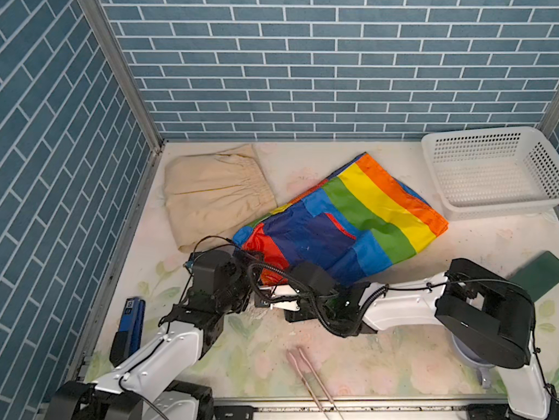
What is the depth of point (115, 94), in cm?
107.1
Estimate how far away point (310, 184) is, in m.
1.137
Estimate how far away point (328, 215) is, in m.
1.047
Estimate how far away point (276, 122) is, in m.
1.232
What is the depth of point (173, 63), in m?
1.074
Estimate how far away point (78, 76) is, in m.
0.907
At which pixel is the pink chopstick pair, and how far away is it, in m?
(309, 366), 0.798 m
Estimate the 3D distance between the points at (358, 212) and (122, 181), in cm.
64.5
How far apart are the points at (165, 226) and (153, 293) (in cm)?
18.8
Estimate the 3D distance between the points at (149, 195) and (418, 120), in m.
0.811
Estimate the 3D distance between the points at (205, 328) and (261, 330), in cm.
26.7
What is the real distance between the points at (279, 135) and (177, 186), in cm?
34.7
